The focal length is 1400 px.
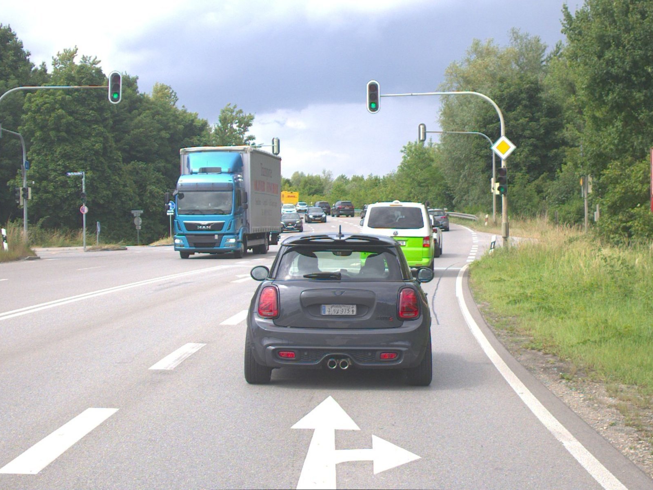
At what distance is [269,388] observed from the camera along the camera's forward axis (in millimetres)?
12430

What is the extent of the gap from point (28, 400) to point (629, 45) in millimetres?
32452

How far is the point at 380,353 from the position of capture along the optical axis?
12141 millimetres

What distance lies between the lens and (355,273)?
47.0 ft

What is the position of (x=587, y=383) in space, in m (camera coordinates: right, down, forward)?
(2.51, 1.32, 13.47)

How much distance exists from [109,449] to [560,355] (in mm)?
8057

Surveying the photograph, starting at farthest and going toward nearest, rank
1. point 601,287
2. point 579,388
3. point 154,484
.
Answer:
point 601,287 → point 579,388 → point 154,484

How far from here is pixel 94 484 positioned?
8.14m

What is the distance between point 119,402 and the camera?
11630mm

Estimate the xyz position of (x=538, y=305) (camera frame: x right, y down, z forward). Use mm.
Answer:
(3529, 1007, 23348)

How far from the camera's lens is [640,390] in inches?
506

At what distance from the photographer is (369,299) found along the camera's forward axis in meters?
12.2

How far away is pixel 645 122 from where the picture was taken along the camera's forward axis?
42.5m

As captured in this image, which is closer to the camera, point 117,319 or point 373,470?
point 373,470

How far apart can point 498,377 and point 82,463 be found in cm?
608

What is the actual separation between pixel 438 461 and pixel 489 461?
1.11 feet

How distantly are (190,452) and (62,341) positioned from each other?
8.16 meters

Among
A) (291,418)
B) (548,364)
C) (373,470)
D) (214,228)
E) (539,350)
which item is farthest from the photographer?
(214,228)

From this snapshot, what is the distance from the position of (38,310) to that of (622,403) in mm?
12983

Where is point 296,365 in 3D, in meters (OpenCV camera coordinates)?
(-0.26, 1.04, 12.23)

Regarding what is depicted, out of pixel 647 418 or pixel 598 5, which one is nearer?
pixel 647 418

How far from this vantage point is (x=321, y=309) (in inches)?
480

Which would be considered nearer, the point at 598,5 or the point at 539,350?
the point at 539,350
